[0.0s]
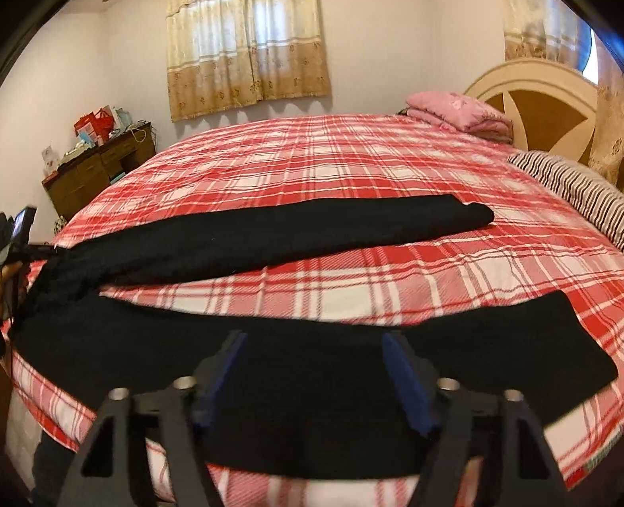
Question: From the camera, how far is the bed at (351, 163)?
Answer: 20.4 in

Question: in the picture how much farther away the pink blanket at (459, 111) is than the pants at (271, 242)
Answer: 22.6 in

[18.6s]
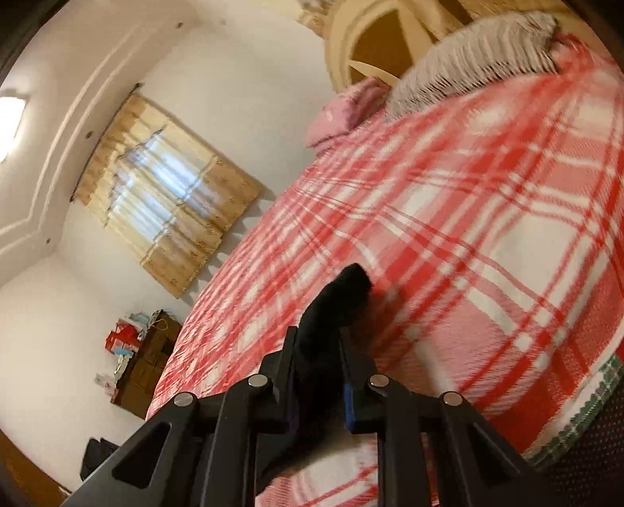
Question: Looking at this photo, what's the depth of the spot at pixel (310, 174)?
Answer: 46.7 in

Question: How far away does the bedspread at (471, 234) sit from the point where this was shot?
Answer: 5.5 in

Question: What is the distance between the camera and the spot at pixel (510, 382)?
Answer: 2.6 in

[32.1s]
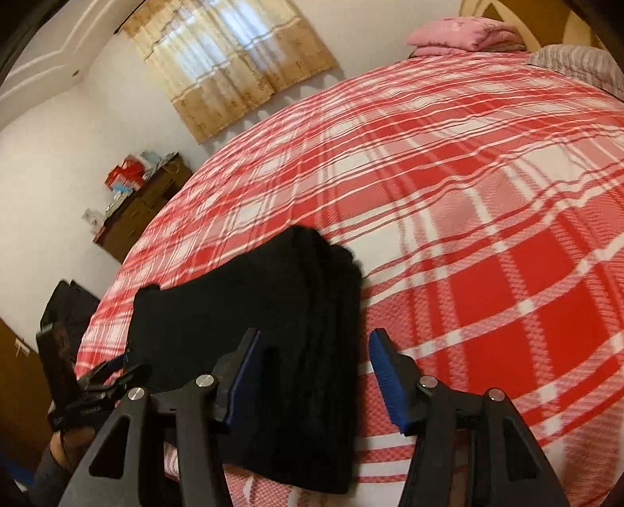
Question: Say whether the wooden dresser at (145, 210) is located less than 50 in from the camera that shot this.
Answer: no

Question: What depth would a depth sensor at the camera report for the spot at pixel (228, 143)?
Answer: 51.1 in

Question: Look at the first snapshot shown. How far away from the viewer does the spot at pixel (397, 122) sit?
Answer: 40.2 in

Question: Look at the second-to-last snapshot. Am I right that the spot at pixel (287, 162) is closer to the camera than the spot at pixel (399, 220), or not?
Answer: no

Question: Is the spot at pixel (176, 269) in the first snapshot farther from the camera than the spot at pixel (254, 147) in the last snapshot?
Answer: no

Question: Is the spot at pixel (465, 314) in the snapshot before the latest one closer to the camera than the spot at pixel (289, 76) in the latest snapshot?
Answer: yes

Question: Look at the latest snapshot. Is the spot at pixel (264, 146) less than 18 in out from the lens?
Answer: no

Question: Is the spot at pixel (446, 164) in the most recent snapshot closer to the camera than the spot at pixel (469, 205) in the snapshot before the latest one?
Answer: no

